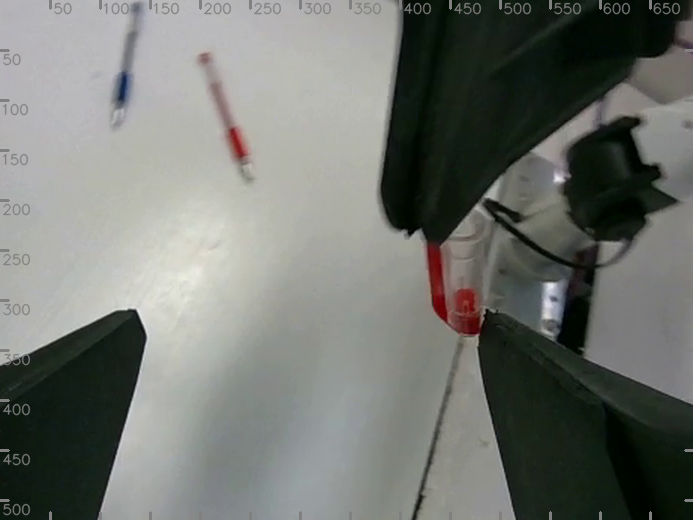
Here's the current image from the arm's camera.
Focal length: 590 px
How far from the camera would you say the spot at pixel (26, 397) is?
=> About 9.4 cm
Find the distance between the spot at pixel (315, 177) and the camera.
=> About 54.4 cm
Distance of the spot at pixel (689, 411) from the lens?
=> About 8.5 cm
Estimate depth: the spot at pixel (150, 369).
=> About 42.8 cm
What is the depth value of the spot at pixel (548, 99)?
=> About 14.6 cm
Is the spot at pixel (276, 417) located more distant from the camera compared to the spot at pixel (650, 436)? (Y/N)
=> Y
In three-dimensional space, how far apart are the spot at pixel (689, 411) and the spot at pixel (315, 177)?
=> About 47.6 cm
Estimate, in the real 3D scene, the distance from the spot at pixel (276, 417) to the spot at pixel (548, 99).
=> About 35.8 cm
